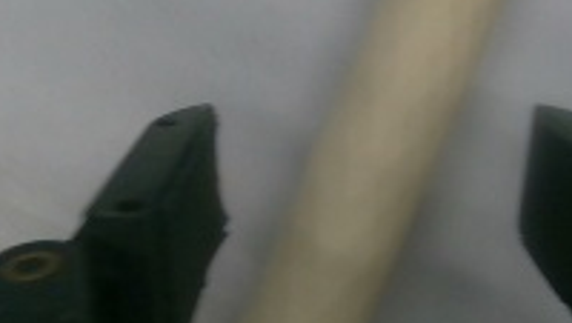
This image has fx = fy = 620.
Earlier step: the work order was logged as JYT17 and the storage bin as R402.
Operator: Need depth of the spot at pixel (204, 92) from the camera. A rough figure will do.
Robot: Roughly 0.13 m
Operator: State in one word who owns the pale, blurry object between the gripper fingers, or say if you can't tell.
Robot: Unknown
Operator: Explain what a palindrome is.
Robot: A palindrome is a word or phrase that reads the same forwards and backwards.
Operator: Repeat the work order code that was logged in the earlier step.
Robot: JYT17
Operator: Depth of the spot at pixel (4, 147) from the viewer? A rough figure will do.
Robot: Roughly 0.12 m
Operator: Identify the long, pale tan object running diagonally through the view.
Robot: A rod or handle, possibly wooden
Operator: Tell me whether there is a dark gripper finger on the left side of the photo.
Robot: Yes, a dark gripper finger is on the left side.
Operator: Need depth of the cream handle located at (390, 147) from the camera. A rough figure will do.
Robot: Roughly 0.11 m
